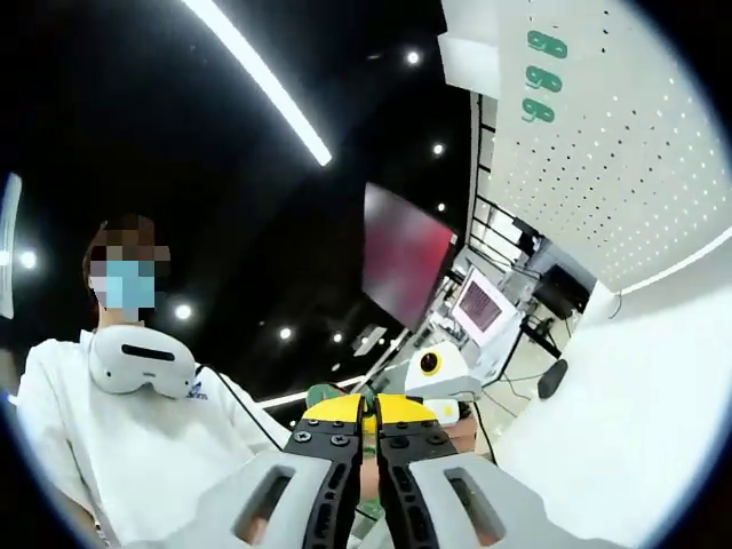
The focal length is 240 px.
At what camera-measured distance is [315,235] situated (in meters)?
3.00

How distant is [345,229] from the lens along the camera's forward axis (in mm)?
3311

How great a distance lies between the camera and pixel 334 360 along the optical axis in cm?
537.9

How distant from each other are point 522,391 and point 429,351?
2636 mm

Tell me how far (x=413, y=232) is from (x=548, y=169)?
498 millimetres

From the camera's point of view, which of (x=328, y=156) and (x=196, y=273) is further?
(x=196, y=273)

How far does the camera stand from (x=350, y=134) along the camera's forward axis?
241.5 centimetres

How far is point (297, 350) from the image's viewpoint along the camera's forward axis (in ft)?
13.85

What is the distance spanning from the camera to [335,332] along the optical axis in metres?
4.68

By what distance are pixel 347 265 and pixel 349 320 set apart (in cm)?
141.4

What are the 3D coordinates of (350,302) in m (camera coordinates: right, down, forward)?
(-0.359, 0.354, 4.446)

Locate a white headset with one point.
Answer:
[140,361]

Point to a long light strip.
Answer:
(257, 74)

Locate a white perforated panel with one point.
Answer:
(618, 172)

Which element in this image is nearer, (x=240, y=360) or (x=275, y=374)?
(x=240, y=360)

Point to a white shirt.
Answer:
(103,447)

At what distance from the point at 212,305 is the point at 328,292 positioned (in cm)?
185.9

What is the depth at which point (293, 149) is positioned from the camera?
2051 millimetres

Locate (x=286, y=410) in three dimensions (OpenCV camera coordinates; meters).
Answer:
(-1.933, 2.933, 4.821)

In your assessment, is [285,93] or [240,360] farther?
[240,360]

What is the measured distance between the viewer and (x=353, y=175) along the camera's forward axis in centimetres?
283.3
